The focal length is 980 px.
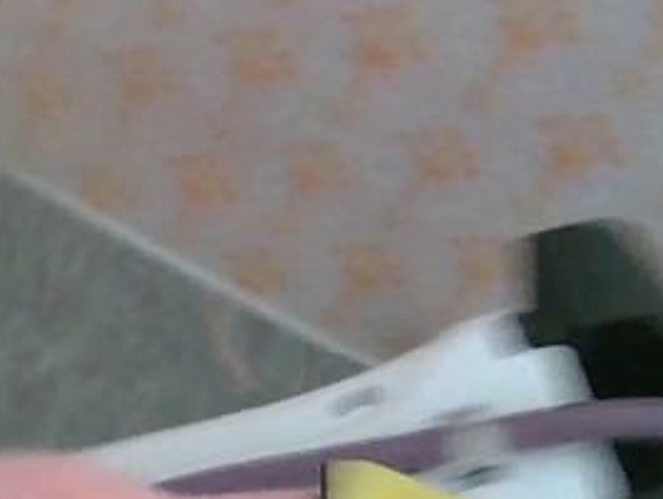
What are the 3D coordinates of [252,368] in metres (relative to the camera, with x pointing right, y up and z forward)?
(-0.056, -0.082, 0.695)

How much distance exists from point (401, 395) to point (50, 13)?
21.89 inches

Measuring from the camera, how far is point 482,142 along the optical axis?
0.650 m

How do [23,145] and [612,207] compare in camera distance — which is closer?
[612,207]

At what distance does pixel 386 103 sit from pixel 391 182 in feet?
0.214

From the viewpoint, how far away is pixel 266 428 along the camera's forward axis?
21.5 centimetres

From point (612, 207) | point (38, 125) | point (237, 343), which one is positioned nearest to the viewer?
point (612, 207)

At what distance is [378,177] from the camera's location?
0.692 meters

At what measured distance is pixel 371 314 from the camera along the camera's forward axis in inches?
30.68

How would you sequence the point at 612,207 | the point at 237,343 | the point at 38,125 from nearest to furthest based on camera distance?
the point at 612,207 < the point at 237,343 < the point at 38,125

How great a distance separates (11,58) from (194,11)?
0.167 m

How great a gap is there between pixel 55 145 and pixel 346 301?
0.260 meters

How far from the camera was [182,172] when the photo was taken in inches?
29.22

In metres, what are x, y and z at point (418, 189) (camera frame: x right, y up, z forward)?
(0.061, 0.043, 0.689)

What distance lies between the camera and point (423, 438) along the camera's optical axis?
0.654ft

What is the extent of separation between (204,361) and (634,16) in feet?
1.181

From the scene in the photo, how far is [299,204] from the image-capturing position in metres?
0.729

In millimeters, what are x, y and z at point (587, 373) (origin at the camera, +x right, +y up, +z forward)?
(53, -25, 208)

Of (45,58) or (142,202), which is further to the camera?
(142,202)

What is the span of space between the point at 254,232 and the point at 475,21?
257mm

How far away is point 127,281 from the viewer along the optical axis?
2.290 ft

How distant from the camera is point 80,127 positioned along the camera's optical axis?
2.440 ft

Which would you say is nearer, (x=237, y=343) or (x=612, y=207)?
(x=612, y=207)
